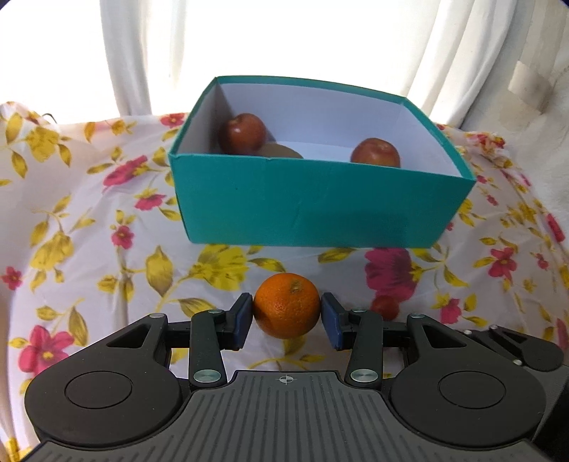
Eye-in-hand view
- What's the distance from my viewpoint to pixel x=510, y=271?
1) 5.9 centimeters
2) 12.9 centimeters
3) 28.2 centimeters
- 3
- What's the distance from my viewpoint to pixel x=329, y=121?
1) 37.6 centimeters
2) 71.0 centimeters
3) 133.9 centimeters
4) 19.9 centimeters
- 1
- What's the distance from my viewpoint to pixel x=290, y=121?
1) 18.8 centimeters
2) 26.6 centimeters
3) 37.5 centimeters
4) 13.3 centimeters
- 3
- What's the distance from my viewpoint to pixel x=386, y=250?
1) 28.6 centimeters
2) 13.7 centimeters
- 1
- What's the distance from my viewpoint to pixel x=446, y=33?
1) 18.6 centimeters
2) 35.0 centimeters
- 2
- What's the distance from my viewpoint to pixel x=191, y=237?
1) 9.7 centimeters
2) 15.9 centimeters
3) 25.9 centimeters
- 3
